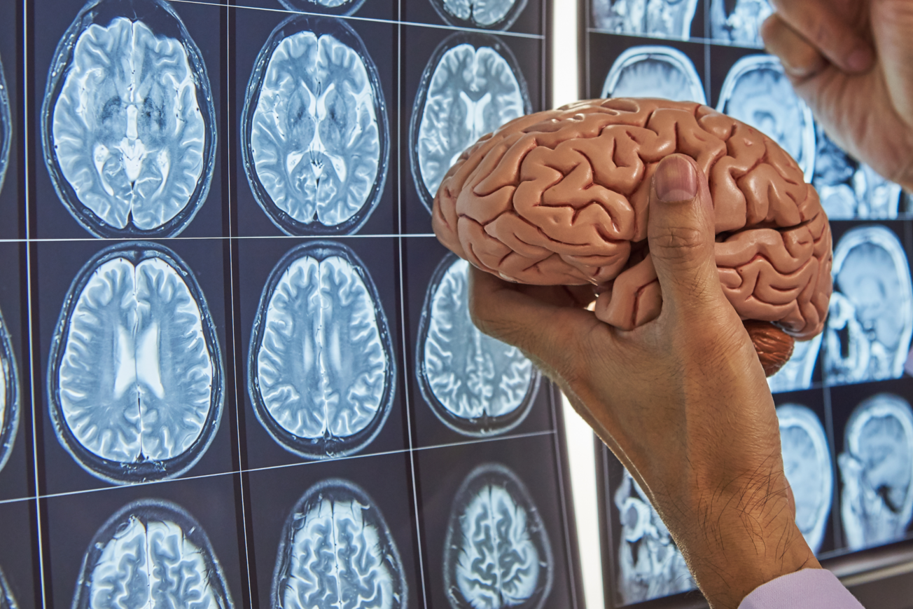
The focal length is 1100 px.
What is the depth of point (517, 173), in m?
0.39
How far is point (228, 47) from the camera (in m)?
0.45
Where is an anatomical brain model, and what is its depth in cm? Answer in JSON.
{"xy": [602, 213], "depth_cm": 38.2}
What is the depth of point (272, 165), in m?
0.45
